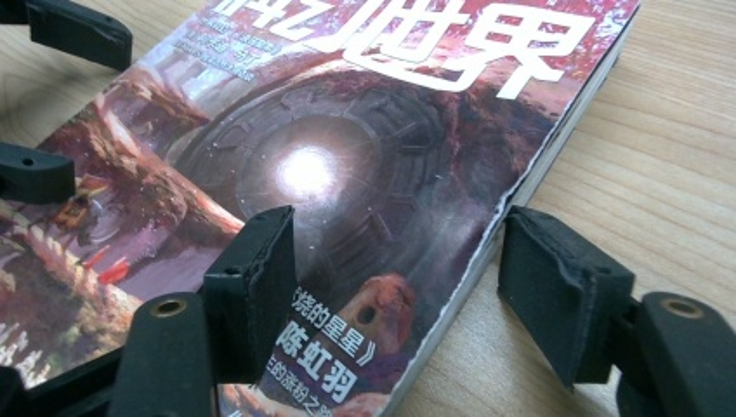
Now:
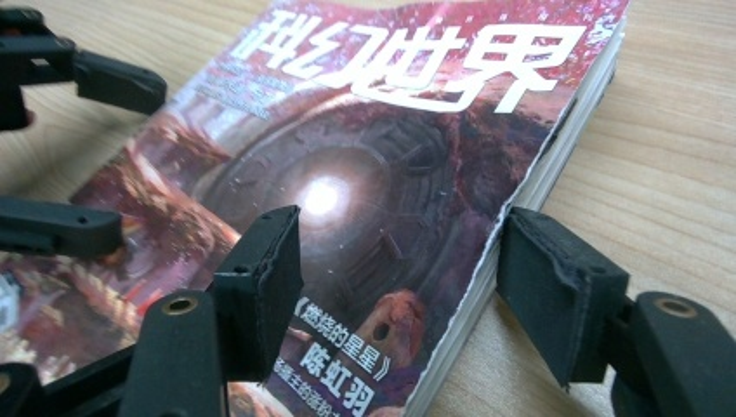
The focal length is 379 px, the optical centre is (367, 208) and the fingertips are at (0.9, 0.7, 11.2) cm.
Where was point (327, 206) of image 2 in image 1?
[311, 177]
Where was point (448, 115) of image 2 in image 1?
[446, 94]
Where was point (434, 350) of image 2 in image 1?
[424, 338]
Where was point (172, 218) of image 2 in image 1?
[143, 181]
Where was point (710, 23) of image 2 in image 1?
[719, 11]
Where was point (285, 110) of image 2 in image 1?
[271, 73]
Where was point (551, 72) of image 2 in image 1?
[557, 61]
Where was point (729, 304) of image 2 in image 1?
[719, 299]
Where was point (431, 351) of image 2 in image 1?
[420, 340]
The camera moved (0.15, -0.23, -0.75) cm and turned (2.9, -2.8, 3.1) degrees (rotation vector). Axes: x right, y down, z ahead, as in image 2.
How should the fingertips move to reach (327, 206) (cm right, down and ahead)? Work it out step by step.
Match in image 1: (311, 177)
Lens distortion: small
With the camera's turn undone = (311, 177) rotated by (-2.9, 2.8, -3.1) degrees = (329, 199)
Shift in y = 199 - 206 = -7 px, too small to triangulate
Depth by eye ≈ 13.4 cm
Right of the camera = (x - centre x) · depth / focal length = (327 - 367) · 13.4 / 379 = -1.4 cm
Down from the camera = (y - centre y) · depth / focal length = (206 - 208) · 13.4 / 379 = -0.1 cm
Offset = (right, down, depth) - fingertips = (-1.4, -0.1, 13.4) - (0.9, 0.7, 11.2) = (-2.3, -0.8, 2.2) cm
If I closed now, would that point be between the fingertips? no
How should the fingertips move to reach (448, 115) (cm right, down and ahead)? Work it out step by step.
Match in image 1: (446, 94)
Lens distortion: small
With the camera's turn undone = (446, 94) rotated by (-2.9, 2.8, -3.1) degrees = (458, 109)
Shift in x = 458 - 448 = 10 px
Pixels from centre = 458 - 367 = 91 px
Depth = (focal length · move right - pixels from centre · move ahead) / shift = (379 · 0.15 - 91 · (-0.75)) / 10 = (56.85 - (-68.25)) / 10 = 125.1 / 10 = 12.5 cm
Right of the camera = (x - centre x) · depth / focal length = (448 - 367) · 12.5 / 379 = 2.7 cm
Down from the camera = (y - centre y) · depth / focal length = (115 - 208) · 12.5 / 379 = -3.1 cm
Offset = (right, down, depth) - fingertips = (2.7, -3.1, 12.5) - (0.9, 0.7, 11.2) = (1.8, -3.8, 1.3) cm
If I closed now, would that point be between the fingertips? no
